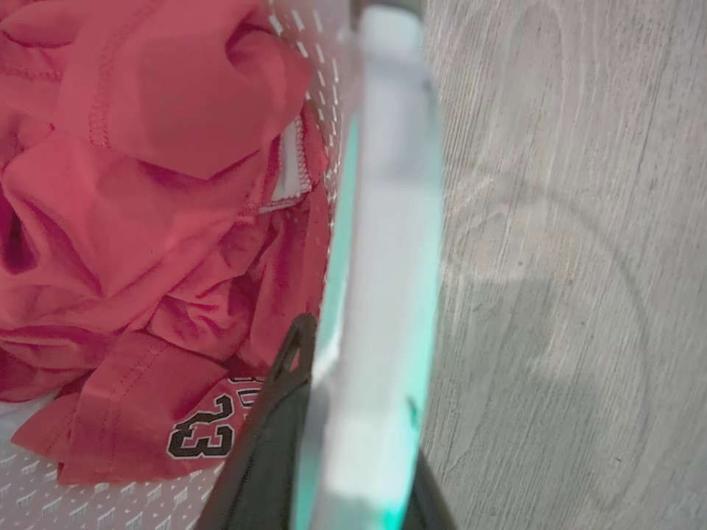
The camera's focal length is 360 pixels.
Q: Find the distance between the spot at pixel x=451, y=338 and the camera. Answer in inches. Just the number.
A: 8.4
Q: Give me the depth of the spot at pixel x=466, y=168. Answer in inches. Just the number.
A: 8.0
Q: what is distance of the spot at pixel x=40, y=71 to the camera
Answer in inches. Just the number.
A: 5.3
Q: Along the optical axis, what's the offset from the spot at pixel x=82, y=250 to the spot at pixel x=458, y=489, in inches? Just the number.
A: 2.8
Q: How far does the camera sit from the spot at pixel x=479, y=483, in inches? Just the number.
A: 8.8
